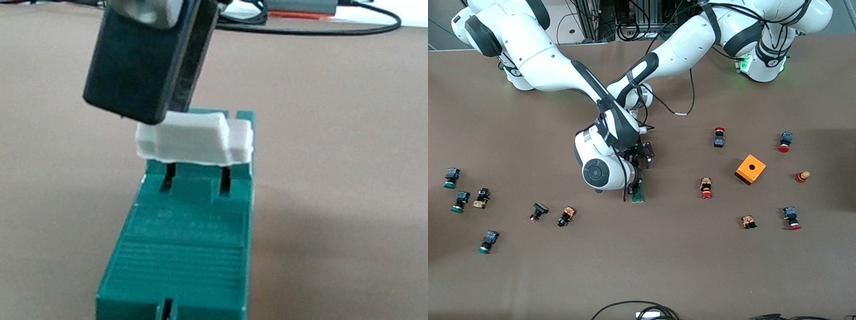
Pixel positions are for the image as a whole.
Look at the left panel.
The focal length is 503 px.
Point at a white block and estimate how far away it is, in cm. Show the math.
Location: (195, 138)
Endpoints: (135, 140), (252, 140)
Apparent size = 252 - 135 = 117 px
Real size: about 4.3 cm
Depth = focal length * real size / apparent size = 503 * 4.3 / 117 = 18.5 cm
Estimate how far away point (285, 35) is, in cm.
53.9
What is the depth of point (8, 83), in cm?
38.5
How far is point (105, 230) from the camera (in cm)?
21.9
